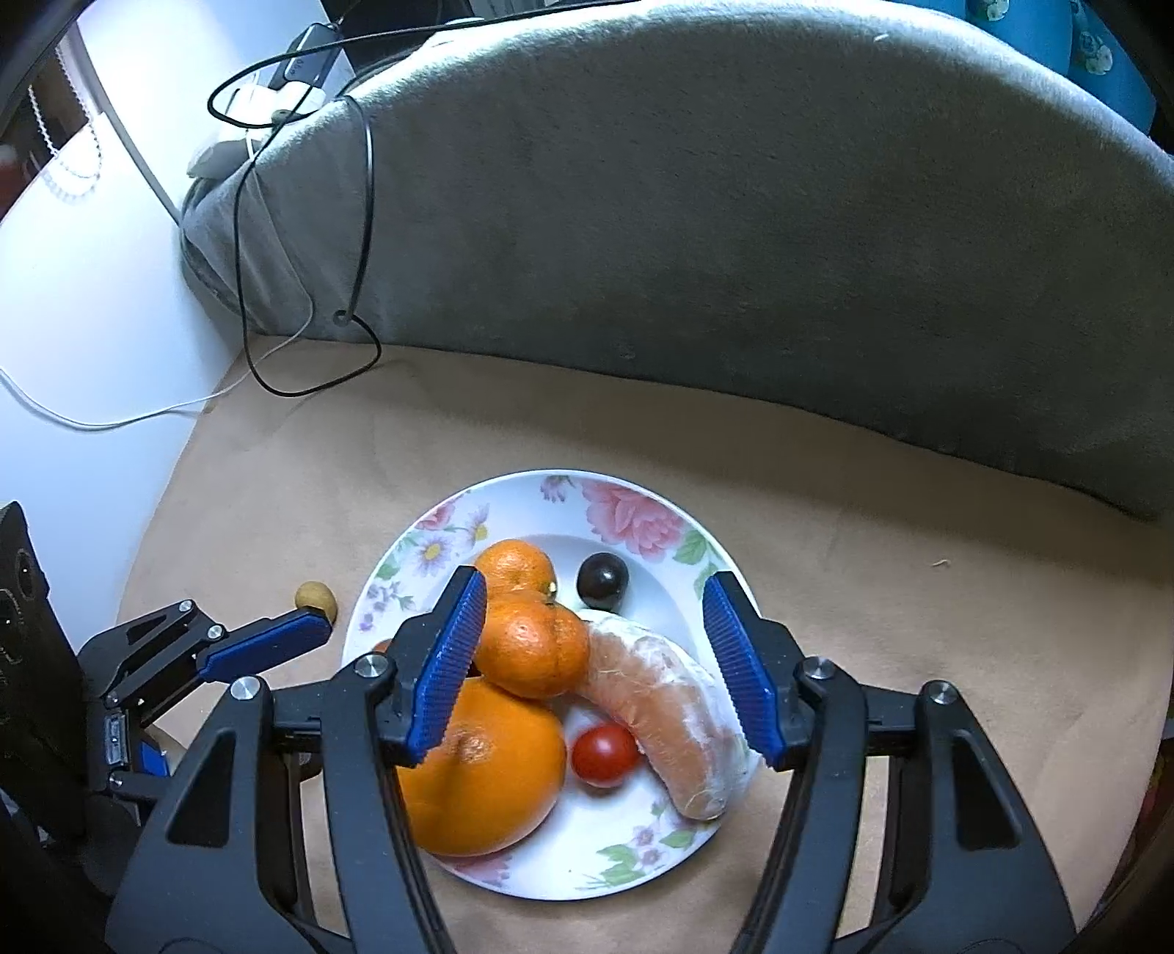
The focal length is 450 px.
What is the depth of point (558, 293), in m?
0.21
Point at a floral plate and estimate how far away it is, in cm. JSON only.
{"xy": [601, 842], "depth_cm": 12.1}
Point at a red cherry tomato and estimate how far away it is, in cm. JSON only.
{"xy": [605, 753], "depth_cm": 13.6}
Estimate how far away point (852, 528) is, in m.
0.17
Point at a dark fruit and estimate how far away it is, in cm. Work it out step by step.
Pixel: (601, 581)
Edge pixels: (592, 609), (611, 553)
Span in the image = √((611 − 592)² + (609 − 553)²) = 59 px
Real span ≈ 2.3 cm
Distance = focal length × real span ÷ span in the image = 450 × 2.3 ÷ 59 = 17.5 cm
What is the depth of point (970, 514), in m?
0.16
